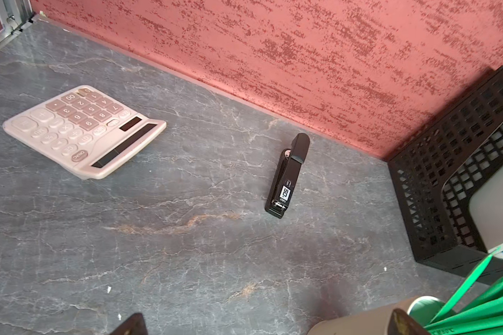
Split the photo with one vertical cut so the pink calculator @ 84,132 and the black stapler @ 287,177 land in different parts: is the black stapler @ 287,177 in the right or left part?
Answer:
right
Hauling the black stapler @ 287,177 over to the pink calculator @ 84,132, which side of the black stapler @ 287,177 is the leading side, left or right?
Answer:
left
